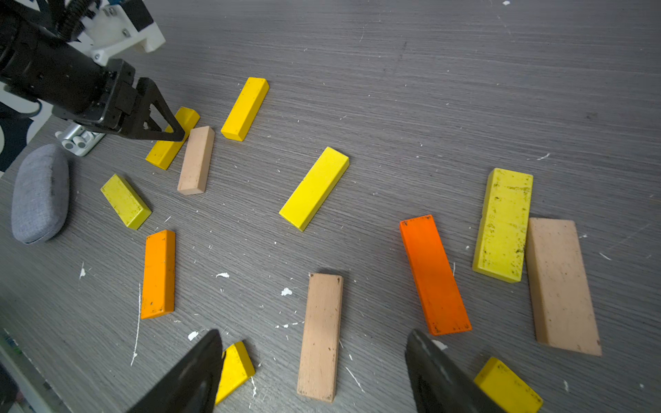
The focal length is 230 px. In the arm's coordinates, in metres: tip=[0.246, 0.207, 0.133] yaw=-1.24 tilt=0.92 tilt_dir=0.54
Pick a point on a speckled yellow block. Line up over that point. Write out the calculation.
Speckled yellow block: pixel (237, 366)
Where the gripper would land: (356, 330)
Error right in the image ≈ -0.104 m
Error up in the image ≈ -0.028 m
Image right, in the arm's axes = (cos(yaw), sin(yaw)) = (cos(-1.24), sin(-1.24)) = (0.325, -0.946)
Image up, in the arm's axes = (-sin(yaw), cos(yaw)) = (0.946, 0.325)
Move = error right * image right + error up * image up = -0.104 * (0.325, -0.946) + (-0.028) * (0.946, 0.325) = (-0.060, 0.089) m
Goal = tip + move = (0.246, 0.207) + (-0.060, 0.089) = (0.186, 0.296) m
Distance to move = sqrt((-0.060)^2 + 0.089^2) = 0.107 m
Lined up before the move (within 0.02 m)? 0.107 >= 0.02, so no
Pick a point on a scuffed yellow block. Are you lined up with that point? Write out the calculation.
Scuffed yellow block: pixel (132, 210)
Where the gripper would land: (356, 330)
Error right in the image ≈ -0.282 m
Error up in the image ≈ 0.127 m
Image right, in the arm's axes = (cos(yaw), sin(yaw)) = (cos(-1.24), sin(-1.24)) = (0.325, -0.946)
Image up, in the arm's axes = (-sin(yaw), cos(yaw)) = (0.946, 0.325)
Move = error right * image right + error up * image up = -0.282 * (0.325, -0.946) + 0.127 * (0.946, 0.325) = (0.028, 0.308) m
Goal = tip + move = (0.246, 0.207) + (0.028, 0.308) = (0.274, 0.515) m
Distance to move = sqrt(0.028^2 + 0.308^2) = 0.309 m
Lined up (within 0.02 m)? 0.309 >= 0.02, so no
